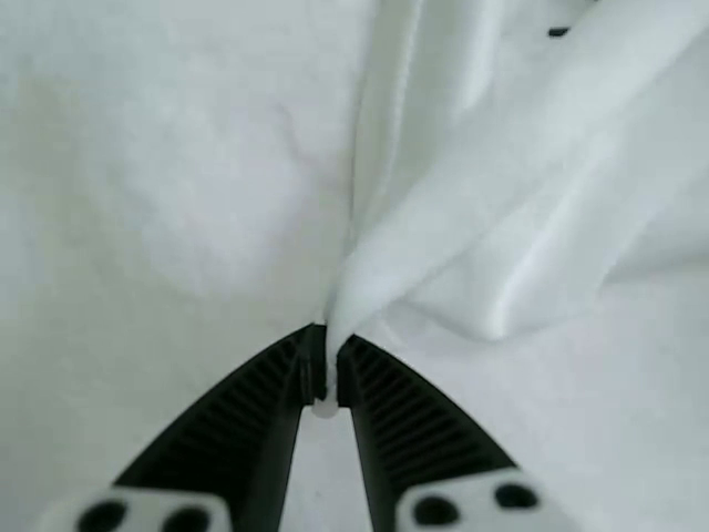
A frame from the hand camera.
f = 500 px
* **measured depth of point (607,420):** 14.0 centimeters
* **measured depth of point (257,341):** 15.2 centimeters
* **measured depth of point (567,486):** 14.6 centimeters
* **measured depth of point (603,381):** 13.8 centimeters
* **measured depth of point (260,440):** 9.2 centimeters
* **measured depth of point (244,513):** 7.7 centimeters
